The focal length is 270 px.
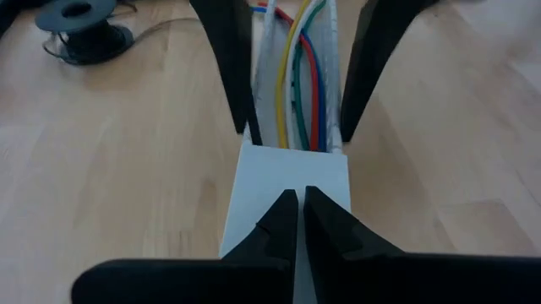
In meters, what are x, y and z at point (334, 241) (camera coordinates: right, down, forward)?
(0.015, 0.021, 0.065)

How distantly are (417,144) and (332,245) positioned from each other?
0.488 feet

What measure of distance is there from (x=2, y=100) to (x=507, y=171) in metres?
0.37

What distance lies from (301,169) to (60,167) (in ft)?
0.54

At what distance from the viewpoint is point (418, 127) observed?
19.4 centimetres

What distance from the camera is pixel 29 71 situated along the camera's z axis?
231 millimetres

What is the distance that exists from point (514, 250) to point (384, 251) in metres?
0.14

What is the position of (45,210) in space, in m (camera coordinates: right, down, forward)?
(-0.137, 0.034, 0.163)

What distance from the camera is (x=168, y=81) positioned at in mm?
222

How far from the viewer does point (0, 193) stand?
16.9cm

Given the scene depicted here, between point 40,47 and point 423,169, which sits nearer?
point 423,169

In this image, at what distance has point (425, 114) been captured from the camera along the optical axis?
0.20 metres

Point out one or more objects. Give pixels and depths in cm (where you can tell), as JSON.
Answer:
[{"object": "small black spool", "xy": [80, 20], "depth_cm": 22.4}, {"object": "cables", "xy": [297, 93]}]

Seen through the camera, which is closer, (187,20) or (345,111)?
(345,111)

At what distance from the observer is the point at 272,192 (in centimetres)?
11.5

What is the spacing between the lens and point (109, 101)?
0.21 meters

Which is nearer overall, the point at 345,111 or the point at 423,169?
the point at 345,111

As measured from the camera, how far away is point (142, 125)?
19.8cm
